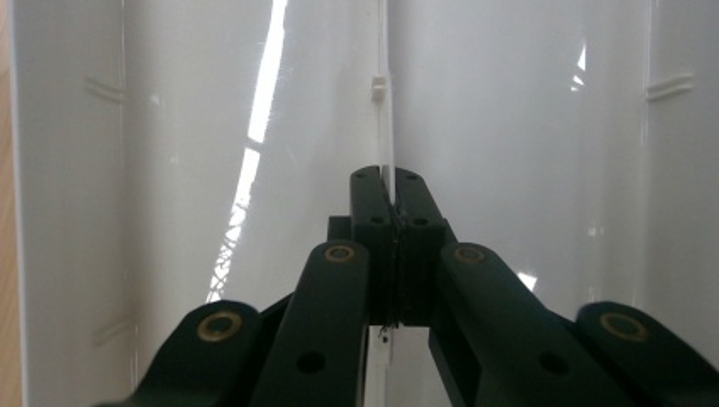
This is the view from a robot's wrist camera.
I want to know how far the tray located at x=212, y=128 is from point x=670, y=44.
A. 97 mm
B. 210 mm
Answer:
B.
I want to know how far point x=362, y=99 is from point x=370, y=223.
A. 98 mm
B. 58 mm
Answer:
A.
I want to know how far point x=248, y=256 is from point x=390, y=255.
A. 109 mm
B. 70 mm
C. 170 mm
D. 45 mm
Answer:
A.
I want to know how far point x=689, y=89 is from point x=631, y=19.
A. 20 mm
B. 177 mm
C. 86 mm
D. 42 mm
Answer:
D.
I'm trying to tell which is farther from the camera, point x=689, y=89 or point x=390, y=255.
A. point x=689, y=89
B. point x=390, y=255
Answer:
A.
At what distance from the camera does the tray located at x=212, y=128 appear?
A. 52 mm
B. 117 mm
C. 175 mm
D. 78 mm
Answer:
C.
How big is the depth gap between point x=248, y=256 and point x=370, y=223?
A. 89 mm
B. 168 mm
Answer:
A.
